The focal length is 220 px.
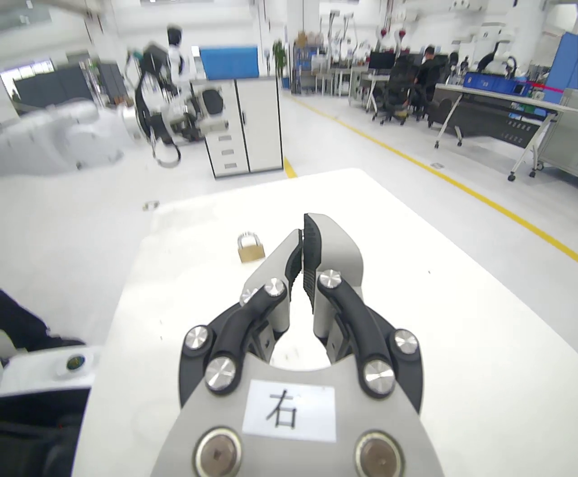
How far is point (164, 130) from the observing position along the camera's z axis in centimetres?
41.9

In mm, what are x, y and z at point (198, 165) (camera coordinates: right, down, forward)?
(-1184, -845, 2883)

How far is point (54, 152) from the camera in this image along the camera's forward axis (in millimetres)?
2554

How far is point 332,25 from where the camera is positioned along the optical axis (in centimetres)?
514.6

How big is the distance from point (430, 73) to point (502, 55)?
1053mm

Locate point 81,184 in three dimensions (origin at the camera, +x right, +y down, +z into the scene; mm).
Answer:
(-2702, -572, 2707)

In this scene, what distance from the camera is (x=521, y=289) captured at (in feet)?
3.60

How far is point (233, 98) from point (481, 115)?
2783 mm

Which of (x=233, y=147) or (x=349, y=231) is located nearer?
(x=349, y=231)

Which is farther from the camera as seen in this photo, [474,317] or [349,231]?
[349,231]

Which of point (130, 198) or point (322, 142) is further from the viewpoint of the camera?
point (322, 142)

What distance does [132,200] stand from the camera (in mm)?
2242

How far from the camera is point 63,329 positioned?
1.11 meters

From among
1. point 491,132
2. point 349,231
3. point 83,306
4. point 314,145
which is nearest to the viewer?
point 349,231

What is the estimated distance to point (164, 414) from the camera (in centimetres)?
22.6

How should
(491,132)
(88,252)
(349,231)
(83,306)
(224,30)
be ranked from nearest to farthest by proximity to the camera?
(349,231), (83,306), (88,252), (491,132), (224,30)

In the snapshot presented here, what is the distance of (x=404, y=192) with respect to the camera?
201.9 centimetres

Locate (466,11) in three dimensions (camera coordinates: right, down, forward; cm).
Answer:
(373.9, -449.1, 394.4)

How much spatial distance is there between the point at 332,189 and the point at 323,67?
6202 millimetres

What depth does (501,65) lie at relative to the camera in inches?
103.64

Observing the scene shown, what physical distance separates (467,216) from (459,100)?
1.88m

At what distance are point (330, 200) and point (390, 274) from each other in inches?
10.05

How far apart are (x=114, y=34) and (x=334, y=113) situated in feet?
16.42
